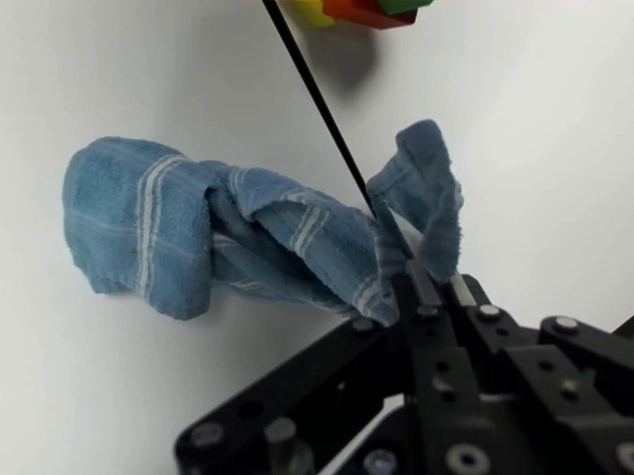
Comparing the point at <533, 323> with the point at <94, 273>, the object at greater depth is the point at <533, 323>.
Along the camera's viewing axis, the point at <26, 454> is 43.5 cm out.
Between the point at <566, 407> and the point at <491, 45>, the lens is nearest to the point at <566, 407>.
In the real scene, the point at <94, 273> and the point at <146, 393> are separated by 15.4 cm, point to point.
